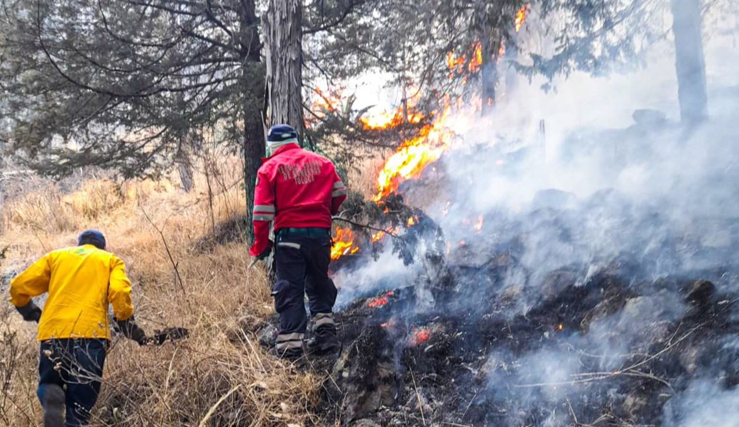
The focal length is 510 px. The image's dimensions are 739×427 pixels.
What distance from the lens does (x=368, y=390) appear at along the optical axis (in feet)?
12.8

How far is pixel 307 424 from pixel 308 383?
1.03ft

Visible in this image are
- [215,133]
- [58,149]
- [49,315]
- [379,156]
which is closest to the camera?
[49,315]

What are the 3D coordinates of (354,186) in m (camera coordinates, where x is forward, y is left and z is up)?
(10.41, 0.31, 0.55)

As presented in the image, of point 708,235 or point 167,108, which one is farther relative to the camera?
point 167,108

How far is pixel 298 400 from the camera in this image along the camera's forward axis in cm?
394

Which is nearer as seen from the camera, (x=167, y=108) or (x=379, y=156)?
(x=167, y=108)

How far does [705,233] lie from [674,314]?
4.59ft

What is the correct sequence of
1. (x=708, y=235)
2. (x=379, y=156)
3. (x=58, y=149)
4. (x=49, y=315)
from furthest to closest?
(x=379, y=156) → (x=58, y=149) → (x=708, y=235) → (x=49, y=315)

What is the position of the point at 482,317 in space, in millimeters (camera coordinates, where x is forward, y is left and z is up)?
(4820, -1057, -971)

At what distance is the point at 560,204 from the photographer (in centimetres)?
704

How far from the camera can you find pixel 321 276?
4.68m

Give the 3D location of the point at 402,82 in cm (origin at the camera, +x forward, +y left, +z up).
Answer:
(809, -51, 206)

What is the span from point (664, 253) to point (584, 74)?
9.42 metres

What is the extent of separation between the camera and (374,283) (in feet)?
20.9

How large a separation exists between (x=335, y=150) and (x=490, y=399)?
224 inches

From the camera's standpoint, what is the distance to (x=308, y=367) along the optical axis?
4.32m

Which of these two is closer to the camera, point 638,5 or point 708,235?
point 708,235

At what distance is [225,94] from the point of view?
6.98 metres

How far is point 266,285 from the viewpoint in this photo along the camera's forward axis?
616 cm

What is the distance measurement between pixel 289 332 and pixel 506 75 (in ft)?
30.6

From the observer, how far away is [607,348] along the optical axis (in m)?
3.87

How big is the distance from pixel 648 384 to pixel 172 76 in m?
6.52
